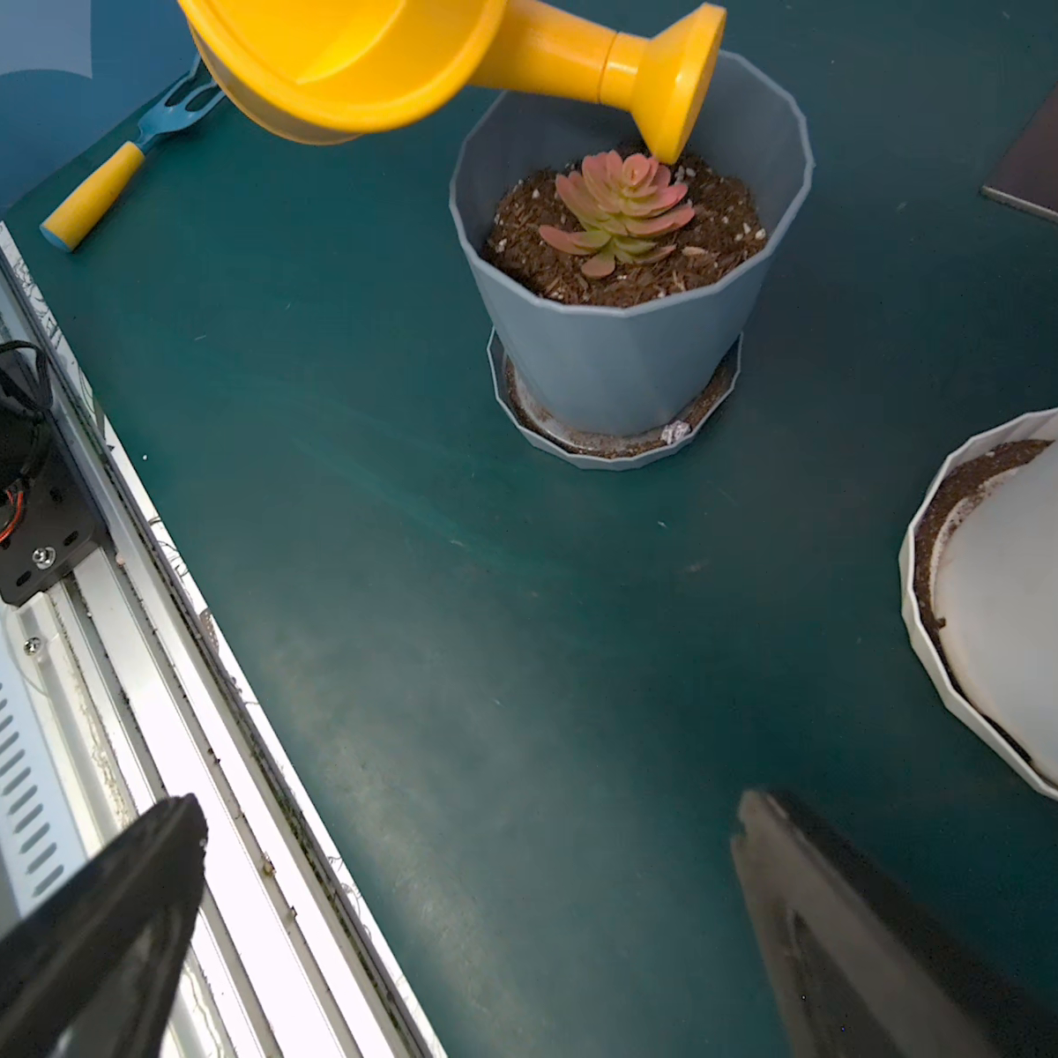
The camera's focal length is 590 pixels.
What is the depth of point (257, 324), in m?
0.423
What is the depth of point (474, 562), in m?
0.325
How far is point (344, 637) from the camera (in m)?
0.323
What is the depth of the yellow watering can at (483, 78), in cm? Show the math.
True span ≈ 15.2 cm
Opposite edges: (209, 70), (709, 85)
Span in the image = sqrt((709 - 209)^2 + (85 - 70)^2) = 500 px
Depth = focal length * true span / span in the image = 590 * 15.2 / 500 = 17.9 cm
